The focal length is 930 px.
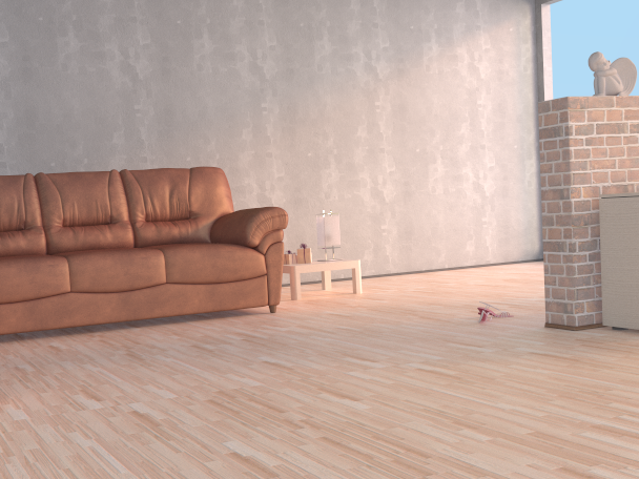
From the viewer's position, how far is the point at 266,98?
7.58 metres

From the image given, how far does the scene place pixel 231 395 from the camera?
3.22 m

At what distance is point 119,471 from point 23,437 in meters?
0.57

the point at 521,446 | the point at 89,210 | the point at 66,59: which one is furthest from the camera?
the point at 66,59

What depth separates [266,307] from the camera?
611 cm

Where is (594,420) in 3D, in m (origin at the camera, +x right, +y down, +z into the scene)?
(0.76, 0.50, 2.60)

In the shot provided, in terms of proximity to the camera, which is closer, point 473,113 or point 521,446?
point 521,446

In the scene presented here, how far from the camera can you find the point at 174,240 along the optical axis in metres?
6.03

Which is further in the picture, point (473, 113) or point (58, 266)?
point (473, 113)

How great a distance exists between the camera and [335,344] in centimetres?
430

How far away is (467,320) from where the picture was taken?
4863 millimetres

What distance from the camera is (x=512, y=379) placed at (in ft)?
10.6

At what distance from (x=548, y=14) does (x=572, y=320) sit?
5120mm

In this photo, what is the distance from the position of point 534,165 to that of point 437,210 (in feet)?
3.73

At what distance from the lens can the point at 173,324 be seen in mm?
5461

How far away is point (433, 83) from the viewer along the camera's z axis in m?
8.30

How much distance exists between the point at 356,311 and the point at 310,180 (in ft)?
7.86

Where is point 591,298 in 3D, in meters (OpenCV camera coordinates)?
(1.25, 0.28, 4.35)

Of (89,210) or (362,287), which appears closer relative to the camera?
(89,210)

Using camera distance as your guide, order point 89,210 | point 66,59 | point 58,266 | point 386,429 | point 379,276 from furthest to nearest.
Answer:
point 379,276
point 66,59
point 89,210
point 58,266
point 386,429

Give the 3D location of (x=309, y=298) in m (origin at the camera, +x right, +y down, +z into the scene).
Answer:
(-0.07, 0.42, 6.51)

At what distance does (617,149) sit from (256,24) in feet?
12.7

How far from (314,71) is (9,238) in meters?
3.17
